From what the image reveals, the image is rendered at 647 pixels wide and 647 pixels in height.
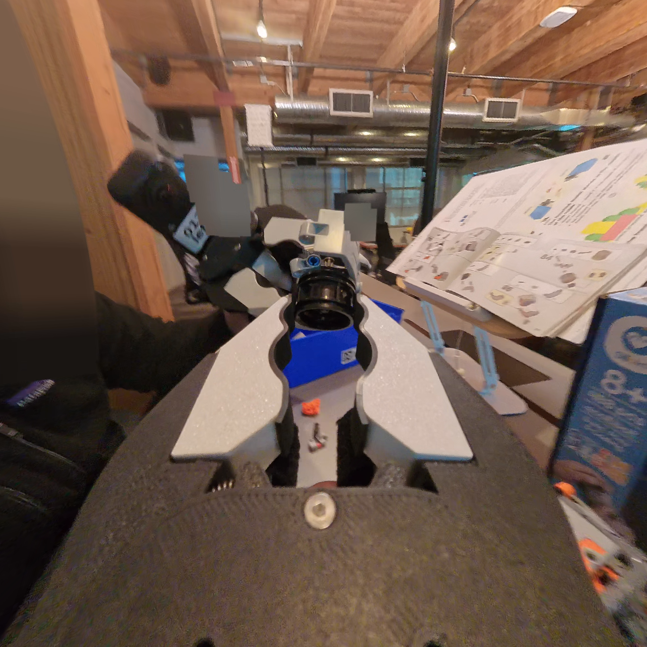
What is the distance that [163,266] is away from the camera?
3994 millimetres

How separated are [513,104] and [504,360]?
6.153 m

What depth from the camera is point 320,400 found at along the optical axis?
18.37 inches

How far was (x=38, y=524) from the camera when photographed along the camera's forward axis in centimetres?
23.3

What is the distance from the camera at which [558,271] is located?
31.2cm

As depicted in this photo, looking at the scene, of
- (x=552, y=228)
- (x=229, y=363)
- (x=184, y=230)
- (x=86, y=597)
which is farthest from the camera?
(x=552, y=228)

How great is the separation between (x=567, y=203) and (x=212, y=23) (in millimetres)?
4442

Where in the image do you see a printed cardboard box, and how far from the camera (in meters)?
(606, 395), 0.238 meters

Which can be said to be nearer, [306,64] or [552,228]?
[552,228]

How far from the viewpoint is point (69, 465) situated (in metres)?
0.271

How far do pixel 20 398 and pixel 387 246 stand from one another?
291.2cm

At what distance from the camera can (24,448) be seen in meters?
0.248

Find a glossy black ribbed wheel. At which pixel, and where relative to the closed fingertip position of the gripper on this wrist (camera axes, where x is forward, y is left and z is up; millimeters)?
(324, 298), offset (-28, 0, -3)

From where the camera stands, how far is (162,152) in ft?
15.598

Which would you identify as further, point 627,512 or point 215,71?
point 215,71

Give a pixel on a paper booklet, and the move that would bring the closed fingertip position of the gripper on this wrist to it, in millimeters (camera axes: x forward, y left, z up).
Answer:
(525, 259), offset (200, -262, 68)

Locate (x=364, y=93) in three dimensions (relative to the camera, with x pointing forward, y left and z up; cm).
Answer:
(410.4, -61.9, 348.2)

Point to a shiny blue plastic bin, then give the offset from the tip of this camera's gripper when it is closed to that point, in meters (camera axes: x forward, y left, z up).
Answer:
(322, 353), offset (0.355, 0.002, -0.071)

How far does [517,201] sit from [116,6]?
16.211ft

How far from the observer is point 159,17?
3.170m

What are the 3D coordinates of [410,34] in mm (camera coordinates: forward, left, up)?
(3406, -1097, 3621)
